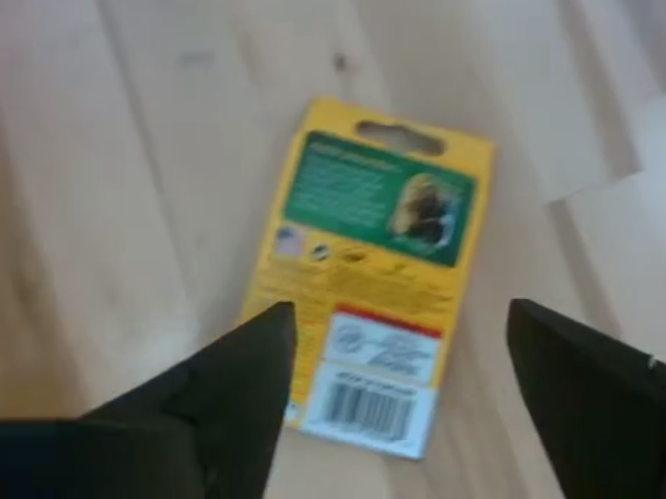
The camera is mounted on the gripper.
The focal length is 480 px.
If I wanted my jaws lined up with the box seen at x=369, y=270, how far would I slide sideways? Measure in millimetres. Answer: left by 9 mm
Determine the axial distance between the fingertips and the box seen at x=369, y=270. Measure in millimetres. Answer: 51 mm
